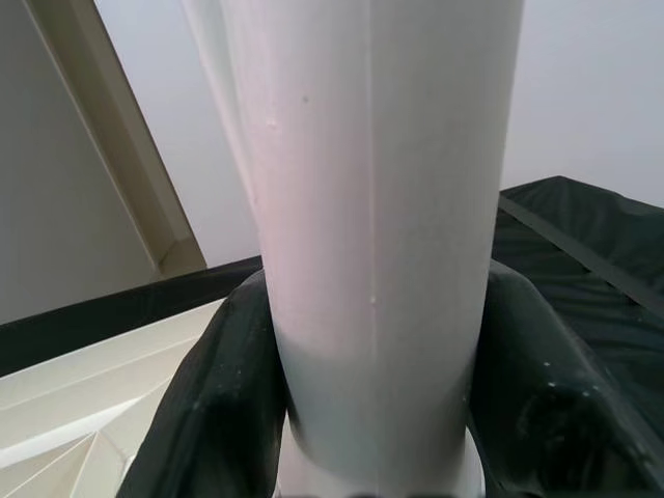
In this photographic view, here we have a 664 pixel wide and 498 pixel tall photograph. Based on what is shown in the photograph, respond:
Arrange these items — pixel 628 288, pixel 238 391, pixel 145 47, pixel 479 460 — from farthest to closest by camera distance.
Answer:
pixel 145 47
pixel 628 288
pixel 479 460
pixel 238 391

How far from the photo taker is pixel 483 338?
0.066 metres

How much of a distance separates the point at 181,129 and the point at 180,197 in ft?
0.293

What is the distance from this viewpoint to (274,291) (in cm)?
6.3

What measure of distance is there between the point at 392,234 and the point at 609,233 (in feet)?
1.483

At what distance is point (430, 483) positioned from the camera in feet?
0.236

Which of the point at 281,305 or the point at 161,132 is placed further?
the point at 161,132

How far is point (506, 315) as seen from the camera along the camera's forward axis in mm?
64

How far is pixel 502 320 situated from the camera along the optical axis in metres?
0.064

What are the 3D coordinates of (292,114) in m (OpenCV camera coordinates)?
(-0.005, -0.016, 0.053)

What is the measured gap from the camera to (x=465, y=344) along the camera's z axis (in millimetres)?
63

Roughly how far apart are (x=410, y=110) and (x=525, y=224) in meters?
0.472

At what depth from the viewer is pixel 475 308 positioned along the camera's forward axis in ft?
0.203

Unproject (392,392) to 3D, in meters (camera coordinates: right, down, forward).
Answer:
(0.009, 0.021, 0.061)

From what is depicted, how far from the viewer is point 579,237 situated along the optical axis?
0.422 meters

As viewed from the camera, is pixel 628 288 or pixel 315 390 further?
pixel 628 288

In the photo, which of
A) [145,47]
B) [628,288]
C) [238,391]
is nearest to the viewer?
[238,391]

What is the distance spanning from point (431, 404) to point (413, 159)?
3.7 centimetres

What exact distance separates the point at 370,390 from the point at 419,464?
1.9 cm

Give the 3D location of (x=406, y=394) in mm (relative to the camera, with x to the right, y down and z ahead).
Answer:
(11, 22, 61)

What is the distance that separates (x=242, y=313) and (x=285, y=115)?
0.107ft

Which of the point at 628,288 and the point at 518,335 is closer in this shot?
the point at 518,335

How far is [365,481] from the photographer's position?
0.069 metres
